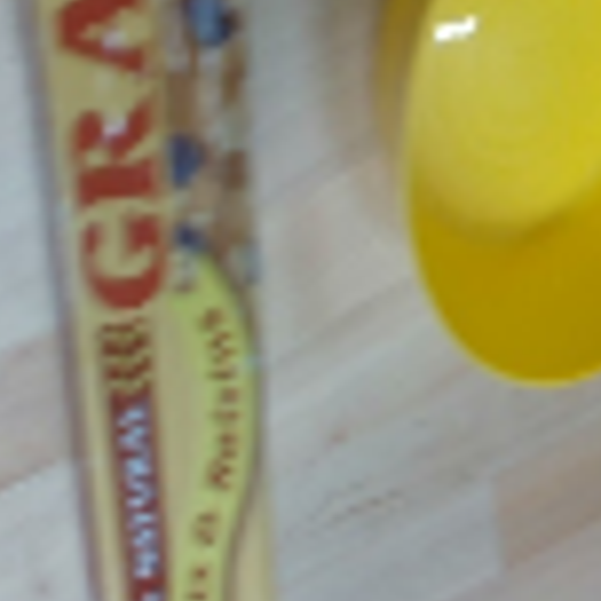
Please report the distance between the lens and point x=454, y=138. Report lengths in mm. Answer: From where the picture was taken, point x=454, y=138 is about 316 millimeters away.
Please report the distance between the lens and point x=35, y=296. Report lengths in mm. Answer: From where the picture was taken, point x=35, y=296 is about 289 millimeters away.
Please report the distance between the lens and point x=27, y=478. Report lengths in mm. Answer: From where the picture was taken, point x=27, y=478 is about 307 millimeters away.
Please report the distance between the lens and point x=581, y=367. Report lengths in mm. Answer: From where the picture was taken, point x=581, y=367 is about 308 millimeters away.
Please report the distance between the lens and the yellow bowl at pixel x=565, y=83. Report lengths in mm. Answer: From where the picture was taken, the yellow bowl at pixel x=565, y=83 is about 323 millimeters away.
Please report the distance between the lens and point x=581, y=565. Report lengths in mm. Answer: From where the picture was taken, point x=581, y=565 is about 402 millimeters away.
